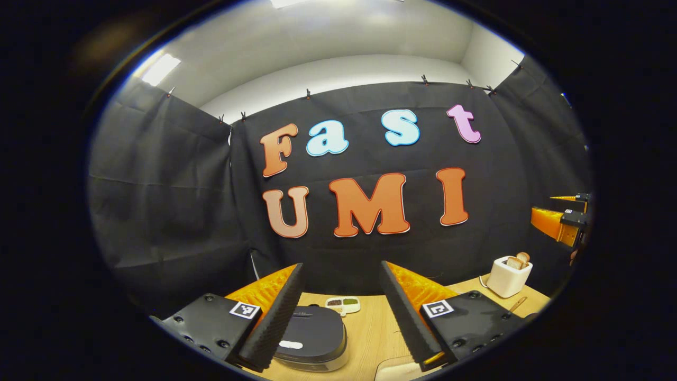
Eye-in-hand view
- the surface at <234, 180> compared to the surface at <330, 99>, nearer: surface at <330, 99>
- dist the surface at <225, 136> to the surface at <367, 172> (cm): 114.5
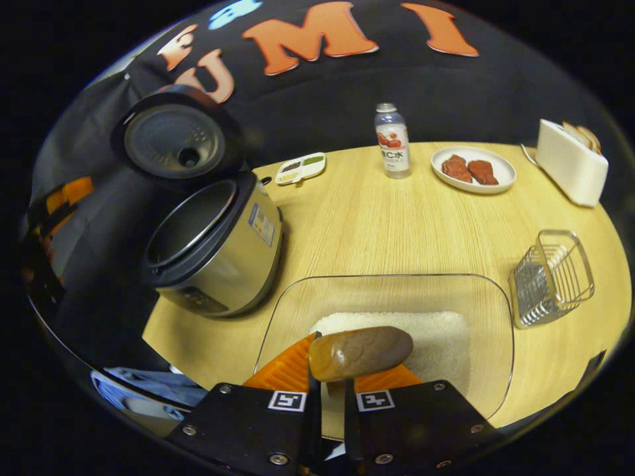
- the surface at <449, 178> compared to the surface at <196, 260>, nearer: surface at <196, 260>
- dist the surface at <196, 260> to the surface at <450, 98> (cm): 76.0
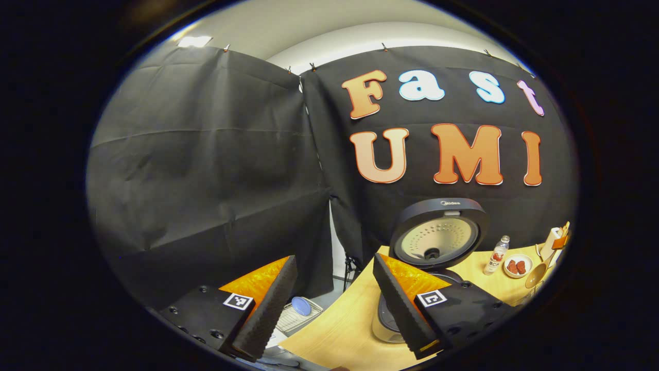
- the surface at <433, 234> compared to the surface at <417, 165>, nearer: surface at <433, 234>
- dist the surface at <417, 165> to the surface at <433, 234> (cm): 51.5
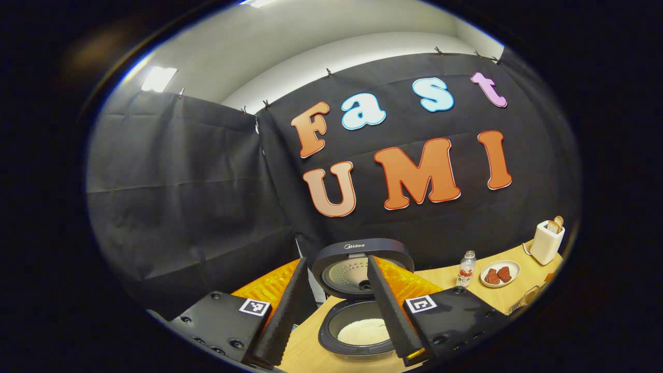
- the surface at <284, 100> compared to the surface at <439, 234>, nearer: surface at <439, 234>
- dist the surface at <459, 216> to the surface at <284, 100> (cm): 139.7
